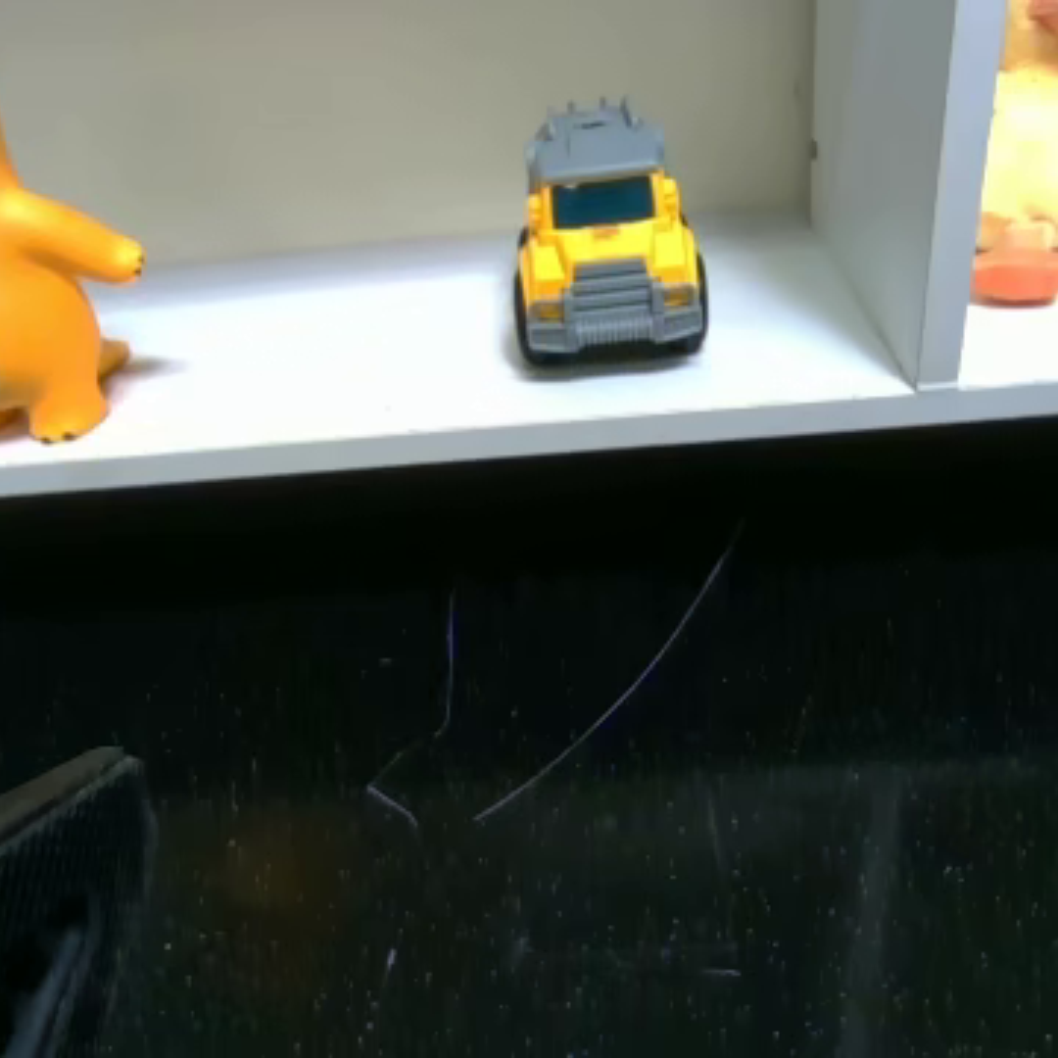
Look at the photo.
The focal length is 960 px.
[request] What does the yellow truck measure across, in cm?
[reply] 5.3 cm
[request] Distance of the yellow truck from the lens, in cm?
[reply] 29.6 cm
